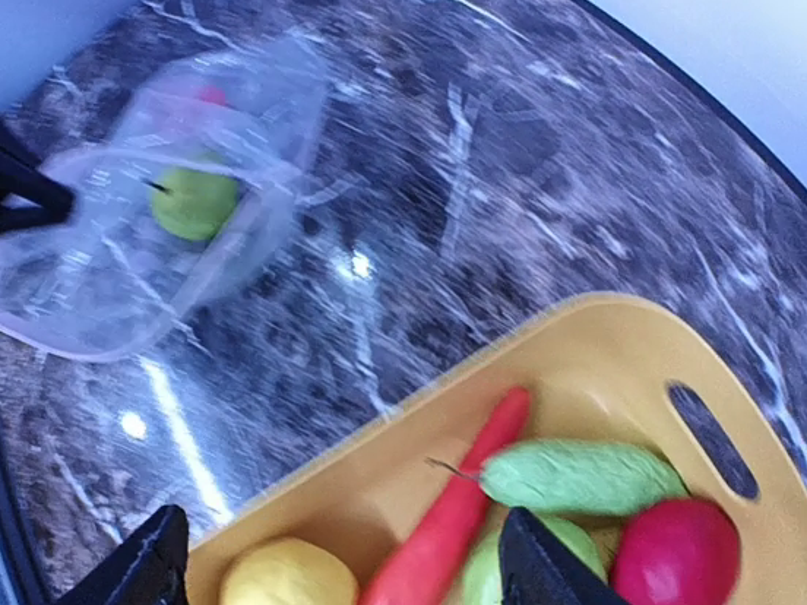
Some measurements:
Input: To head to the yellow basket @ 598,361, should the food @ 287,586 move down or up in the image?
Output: Up.
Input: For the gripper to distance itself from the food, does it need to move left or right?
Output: Right.
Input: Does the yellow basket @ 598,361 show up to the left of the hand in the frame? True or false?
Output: False.
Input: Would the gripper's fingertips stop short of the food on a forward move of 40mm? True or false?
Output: True.
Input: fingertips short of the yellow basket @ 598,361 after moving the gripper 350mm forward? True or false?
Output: False.
